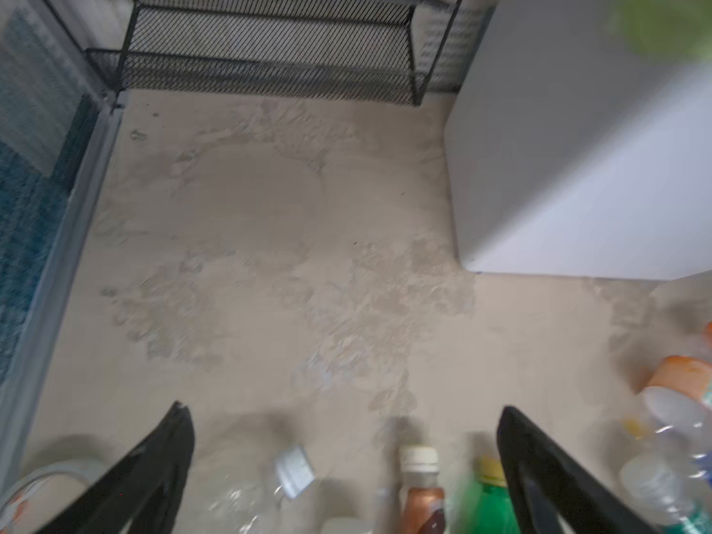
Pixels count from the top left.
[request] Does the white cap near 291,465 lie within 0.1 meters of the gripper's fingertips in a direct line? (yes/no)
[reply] No.
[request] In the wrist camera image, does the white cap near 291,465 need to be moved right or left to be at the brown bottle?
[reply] Right.
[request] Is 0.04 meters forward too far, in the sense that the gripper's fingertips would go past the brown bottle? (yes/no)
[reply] No.
